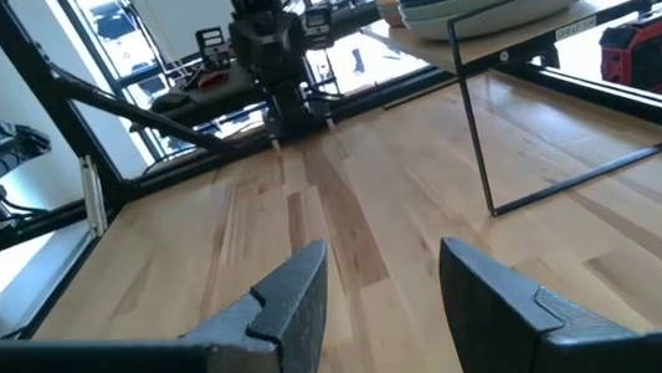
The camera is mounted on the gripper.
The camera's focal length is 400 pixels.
- The spot at (409, 335) is less than 190 mm from camera, true? Write 1 for yes and 0 for no.
- 0
- The spot at (304, 110) is less than 580 mm from camera, true? Write 1 for yes and 0 for no.
- 0
- The spot at (625, 194) is less than 700 mm from camera, true? Write 1 for yes and 0 for no.
- 1
- The spot at (308, 204) is less than 200 mm from camera, true? Write 1 for yes and 0 for no.
- 0
- The spot at (30, 235) is less than 2000 mm from camera, true? Write 1 for yes and 0 for no.
- 1
- The spot at (640, 164) is less than 600 mm from camera, true? Write 1 for yes and 0 for no.
- 1
- How far away does the spot at (583, 279) sit from the point where this was shot, in millimeters?
- About 279 mm.
